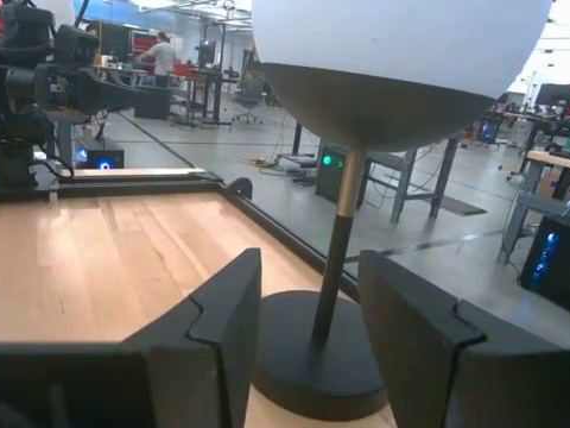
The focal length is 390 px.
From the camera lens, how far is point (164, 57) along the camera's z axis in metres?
4.957

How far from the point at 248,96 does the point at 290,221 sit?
10.306 ft

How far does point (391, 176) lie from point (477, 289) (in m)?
1.771

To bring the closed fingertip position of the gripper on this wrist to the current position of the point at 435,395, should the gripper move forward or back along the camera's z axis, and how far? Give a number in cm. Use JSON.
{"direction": "back", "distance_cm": 4.0}

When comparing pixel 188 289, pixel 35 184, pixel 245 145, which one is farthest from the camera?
pixel 245 145

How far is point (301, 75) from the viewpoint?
0.249m

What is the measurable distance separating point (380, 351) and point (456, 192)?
5113 millimetres

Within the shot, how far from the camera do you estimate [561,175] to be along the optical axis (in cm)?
263.8

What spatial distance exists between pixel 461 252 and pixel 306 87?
3.128 m

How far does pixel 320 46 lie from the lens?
0.235 metres

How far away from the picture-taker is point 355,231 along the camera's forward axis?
314.9 cm

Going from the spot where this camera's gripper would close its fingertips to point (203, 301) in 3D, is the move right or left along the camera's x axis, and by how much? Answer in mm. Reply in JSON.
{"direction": "left", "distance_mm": 23}

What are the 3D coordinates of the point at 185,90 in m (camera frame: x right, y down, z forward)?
(-1.368, -1.690, 5.239)

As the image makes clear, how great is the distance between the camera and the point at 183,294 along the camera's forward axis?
1.482 ft

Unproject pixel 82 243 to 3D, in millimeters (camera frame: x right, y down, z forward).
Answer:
(-285, 41, 530)

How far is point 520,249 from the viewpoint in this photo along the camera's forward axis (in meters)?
3.247

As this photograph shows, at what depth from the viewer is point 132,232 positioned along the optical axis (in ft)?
1.928

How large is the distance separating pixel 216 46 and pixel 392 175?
10.002ft

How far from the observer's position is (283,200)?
139.20 inches

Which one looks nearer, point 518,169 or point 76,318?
point 76,318

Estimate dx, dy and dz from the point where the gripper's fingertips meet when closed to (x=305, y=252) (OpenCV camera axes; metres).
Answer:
(0.024, 0.041, 0.488)

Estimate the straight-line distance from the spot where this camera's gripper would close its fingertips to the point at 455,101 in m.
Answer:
0.183

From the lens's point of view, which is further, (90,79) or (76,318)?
(90,79)

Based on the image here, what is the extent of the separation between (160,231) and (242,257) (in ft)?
1.772

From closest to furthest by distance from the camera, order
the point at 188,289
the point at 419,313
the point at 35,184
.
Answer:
the point at 419,313, the point at 188,289, the point at 35,184

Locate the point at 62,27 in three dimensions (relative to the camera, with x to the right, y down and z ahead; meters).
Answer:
(-0.319, -0.266, 0.535)
